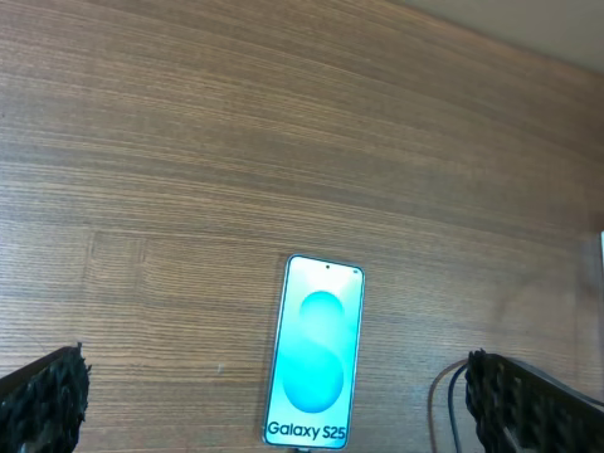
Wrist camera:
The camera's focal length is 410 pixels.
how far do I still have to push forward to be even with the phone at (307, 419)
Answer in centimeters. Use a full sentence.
Moving straight along its axis, the tool tip reaches the level of the phone after 14.6cm.

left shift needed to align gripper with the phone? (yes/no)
no

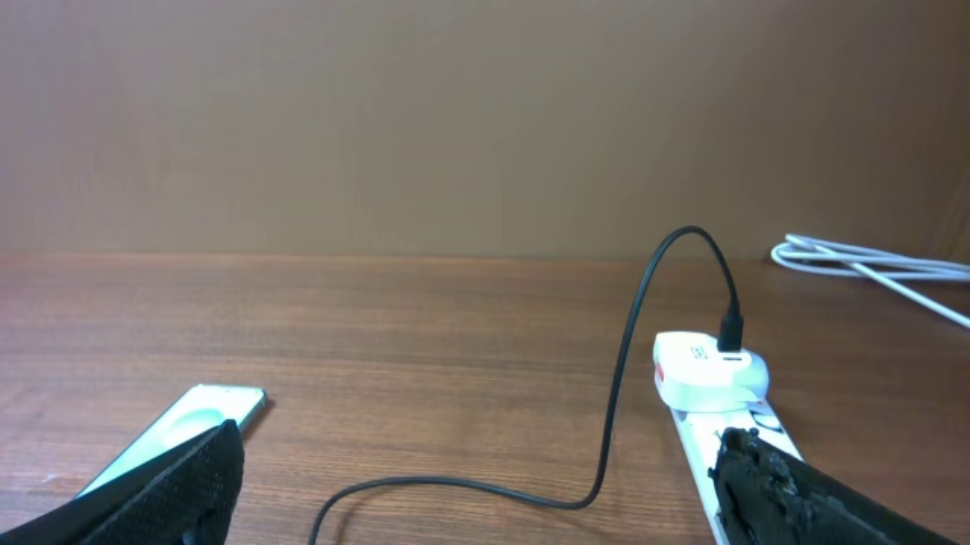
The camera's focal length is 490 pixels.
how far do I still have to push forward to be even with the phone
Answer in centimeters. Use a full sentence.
Moving straight along its axis, the tool tip reaches the level of the phone after 22.7cm.

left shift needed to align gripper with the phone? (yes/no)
yes

